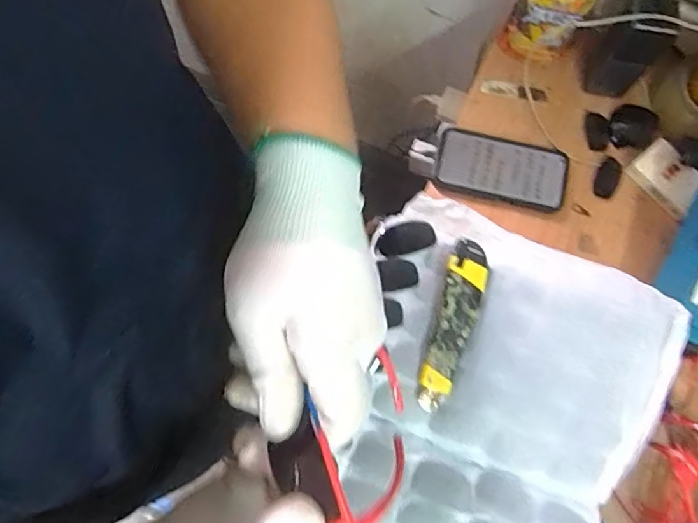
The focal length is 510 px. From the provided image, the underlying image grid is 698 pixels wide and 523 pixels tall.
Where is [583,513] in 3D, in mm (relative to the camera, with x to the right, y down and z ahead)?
(215, 231, 459)

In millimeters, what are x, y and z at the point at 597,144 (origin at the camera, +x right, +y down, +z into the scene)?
(328, -154, 662)

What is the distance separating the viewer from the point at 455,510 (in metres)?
0.447

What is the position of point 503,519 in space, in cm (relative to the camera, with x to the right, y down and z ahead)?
(13.6, 22.7, 44.5)

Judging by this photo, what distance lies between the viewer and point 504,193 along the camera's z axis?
62.4 centimetres

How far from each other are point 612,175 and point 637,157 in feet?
0.128

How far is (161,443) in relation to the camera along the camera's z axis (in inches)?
11.64

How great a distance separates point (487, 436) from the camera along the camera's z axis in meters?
0.467

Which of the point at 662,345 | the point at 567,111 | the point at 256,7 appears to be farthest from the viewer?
the point at 567,111

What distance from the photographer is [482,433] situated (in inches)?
18.45

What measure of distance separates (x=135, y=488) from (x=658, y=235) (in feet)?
2.010

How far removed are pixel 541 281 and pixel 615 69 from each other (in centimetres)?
40.2

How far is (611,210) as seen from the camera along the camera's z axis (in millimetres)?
623

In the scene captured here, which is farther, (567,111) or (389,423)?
(567,111)

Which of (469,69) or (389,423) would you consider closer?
(389,423)

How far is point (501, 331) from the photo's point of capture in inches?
19.17

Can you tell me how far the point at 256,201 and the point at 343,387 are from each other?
3.82 inches

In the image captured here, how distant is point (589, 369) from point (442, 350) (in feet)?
0.444

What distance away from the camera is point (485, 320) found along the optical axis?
0.492 meters

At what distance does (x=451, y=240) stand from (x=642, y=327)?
18.8cm

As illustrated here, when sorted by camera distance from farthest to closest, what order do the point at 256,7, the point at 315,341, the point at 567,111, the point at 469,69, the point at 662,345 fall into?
the point at 469,69, the point at 567,111, the point at 662,345, the point at 256,7, the point at 315,341

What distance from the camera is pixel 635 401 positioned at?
44.7cm
